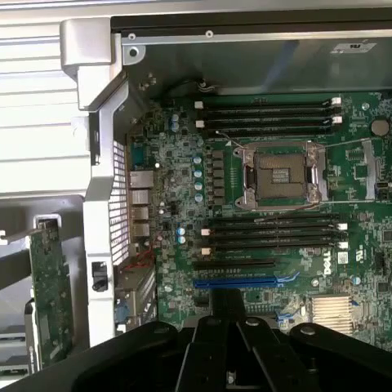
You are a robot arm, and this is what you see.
<question>Give me the direct distance from point (239, 144) to the open processor socket at (282, 175).
(a) 11.0 centimetres (b) 3.0 centimetres (c) 5.8 centimetres</question>
<answer>(c)</answer>
<question>Give me the direct distance from point (170, 105) to the green motherboard at (368, 245).
(a) 54.2 centimetres (b) 27.1 centimetres (c) 13.5 centimetres</question>
<answer>(b)</answer>
<question>Give me the direct distance from the green expansion card at (50, 295) to point (252, 343).
(a) 60.4 centimetres (b) 29.1 centimetres (c) 14.0 centimetres</question>
<answer>(b)</answer>
<question>Give me the direct distance from point (57, 370) to point (279, 234).
(a) 3.9 centimetres (b) 7.7 centimetres (c) 30.4 centimetres (d) 15.3 centimetres</question>
<answer>(c)</answer>
<question>Give me the direct distance from point (341, 40) to point (270, 107).
(a) 7.8 centimetres (b) 13.6 centimetres</question>
<answer>(b)</answer>
<question>Find the distance between the green expansion card at (50, 295) and the camera.
(a) 32.5 centimetres (b) 19.7 centimetres</question>
<answer>(a)</answer>
<question>Quick one: depth of the open processor socket at (282, 175)?
(a) 17.4 centimetres (b) 35.5 centimetres</question>
<answer>(b)</answer>
<question>From the viewpoint of this shot, is the green motherboard at (368, 245) under 68 centimetres away?
(a) No (b) Yes</question>
<answer>(b)</answer>
